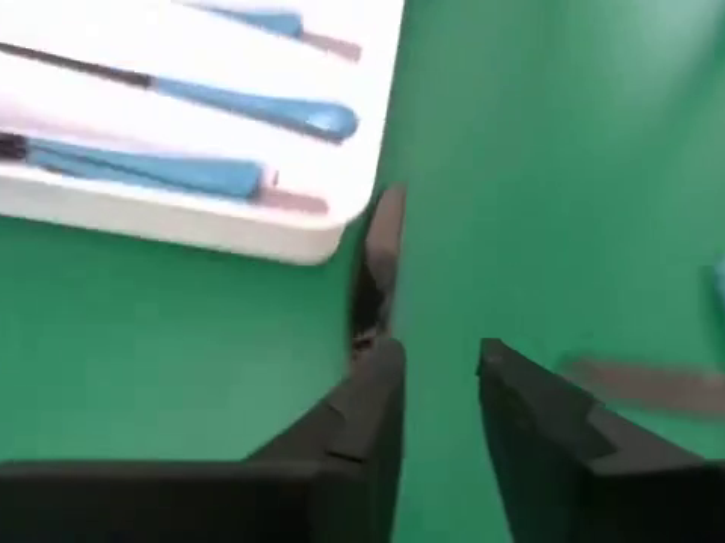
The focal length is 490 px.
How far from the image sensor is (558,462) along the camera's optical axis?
6.5 cm

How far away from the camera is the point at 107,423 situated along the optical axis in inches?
7.00

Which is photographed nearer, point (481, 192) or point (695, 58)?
point (481, 192)

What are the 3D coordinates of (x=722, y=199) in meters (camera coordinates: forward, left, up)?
(0.252, -0.199, 0.040)

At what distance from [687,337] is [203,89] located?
10.29 inches

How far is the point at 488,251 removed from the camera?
0.734 ft

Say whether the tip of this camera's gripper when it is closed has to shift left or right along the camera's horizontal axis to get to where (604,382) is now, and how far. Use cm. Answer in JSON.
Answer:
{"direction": "right", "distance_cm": 8.1}

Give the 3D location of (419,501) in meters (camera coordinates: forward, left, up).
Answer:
(0.171, -0.020, -0.082)

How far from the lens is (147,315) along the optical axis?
0.198 m

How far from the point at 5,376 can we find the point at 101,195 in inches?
2.87

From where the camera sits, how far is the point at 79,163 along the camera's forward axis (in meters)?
0.224

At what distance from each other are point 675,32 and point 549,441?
380 mm

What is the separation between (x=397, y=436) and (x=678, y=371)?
179 millimetres

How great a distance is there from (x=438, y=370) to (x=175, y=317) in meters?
0.106

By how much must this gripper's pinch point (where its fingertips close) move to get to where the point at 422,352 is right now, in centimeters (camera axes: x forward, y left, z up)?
(9.0, -0.5, -1.2)

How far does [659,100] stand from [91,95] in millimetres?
316

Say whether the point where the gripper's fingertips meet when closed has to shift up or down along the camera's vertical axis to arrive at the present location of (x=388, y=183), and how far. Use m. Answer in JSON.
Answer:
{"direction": "up", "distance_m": 0.063}

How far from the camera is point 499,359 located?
0.092 metres

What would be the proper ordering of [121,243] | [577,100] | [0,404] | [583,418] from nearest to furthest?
[583,418] → [0,404] → [121,243] → [577,100]

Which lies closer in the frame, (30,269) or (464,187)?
(30,269)

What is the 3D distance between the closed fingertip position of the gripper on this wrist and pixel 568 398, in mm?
39

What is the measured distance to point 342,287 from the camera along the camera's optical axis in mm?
209

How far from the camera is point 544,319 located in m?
0.209

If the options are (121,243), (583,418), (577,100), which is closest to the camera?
(583,418)

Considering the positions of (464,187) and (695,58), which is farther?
(695,58)

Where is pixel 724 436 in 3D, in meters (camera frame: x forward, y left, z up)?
(0.188, -0.150, -0.069)

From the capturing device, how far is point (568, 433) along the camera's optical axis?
0.204 feet
